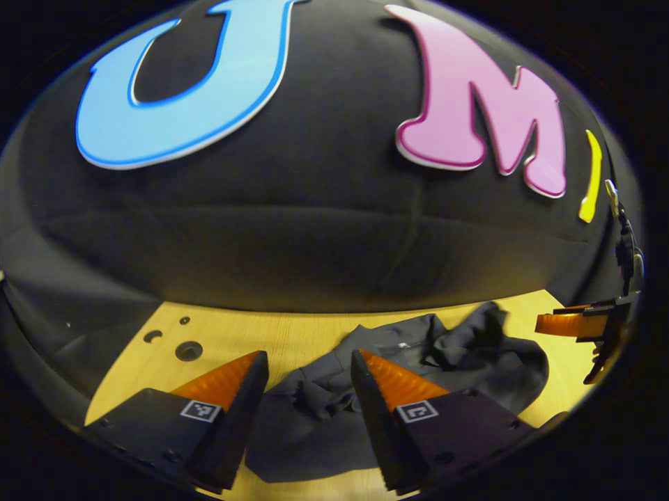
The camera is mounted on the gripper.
The distance separating the surface at 219,272 and the surface at 217,363 is roughly 173 millimeters.
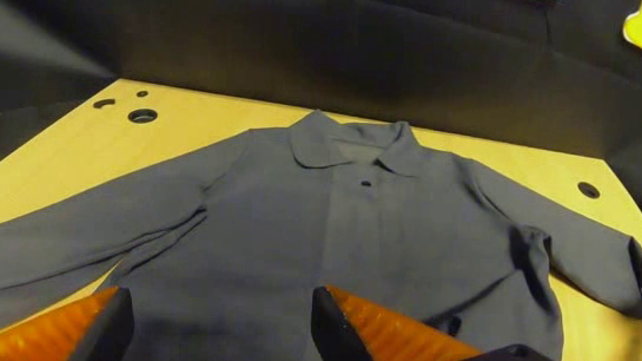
The distance separating the surface at 24,314 and the surface at 52,119 is roughly 608 millimeters.
